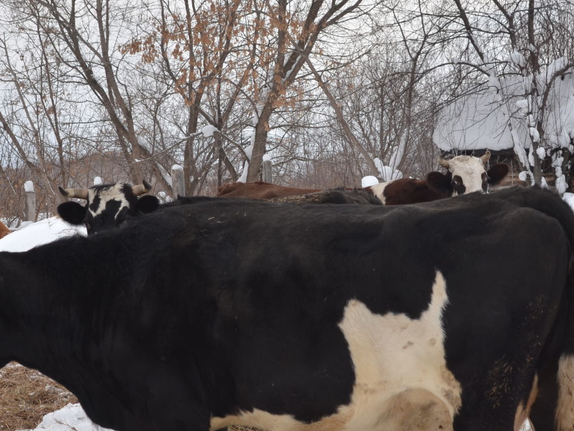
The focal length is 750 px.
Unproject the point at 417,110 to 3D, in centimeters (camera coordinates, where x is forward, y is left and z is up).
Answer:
(2281, -396, 317)

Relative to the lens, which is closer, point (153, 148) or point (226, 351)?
point (226, 351)

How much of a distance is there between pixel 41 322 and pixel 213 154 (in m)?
14.5

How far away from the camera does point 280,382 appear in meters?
3.27

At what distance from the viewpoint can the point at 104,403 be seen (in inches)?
149

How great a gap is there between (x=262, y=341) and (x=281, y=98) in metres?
12.6

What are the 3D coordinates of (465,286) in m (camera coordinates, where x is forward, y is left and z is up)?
(3.02, -0.72, -0.28)

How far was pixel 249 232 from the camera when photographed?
3.56 m

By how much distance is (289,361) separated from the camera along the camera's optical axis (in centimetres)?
324

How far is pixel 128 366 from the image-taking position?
3578 millimetres

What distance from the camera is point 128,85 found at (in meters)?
17.5

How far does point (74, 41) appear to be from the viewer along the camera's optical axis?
16092 millimetres

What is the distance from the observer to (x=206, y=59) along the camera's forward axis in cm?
1495

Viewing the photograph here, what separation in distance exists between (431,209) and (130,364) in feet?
5.20

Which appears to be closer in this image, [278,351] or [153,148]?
[278,351]

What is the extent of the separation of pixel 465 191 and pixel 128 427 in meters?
7.14

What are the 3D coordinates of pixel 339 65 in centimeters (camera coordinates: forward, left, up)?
(1729, -120, 343)

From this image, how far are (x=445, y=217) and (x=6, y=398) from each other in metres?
5.12

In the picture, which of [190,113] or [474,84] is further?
[474,84]

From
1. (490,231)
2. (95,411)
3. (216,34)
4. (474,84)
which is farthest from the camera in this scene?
(474,84)

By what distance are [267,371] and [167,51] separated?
12848mm

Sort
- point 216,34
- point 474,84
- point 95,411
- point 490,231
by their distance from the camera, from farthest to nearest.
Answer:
point 474,84 > point 216,34 > point 95,411 > point 490,231

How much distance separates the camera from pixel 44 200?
2807 cm
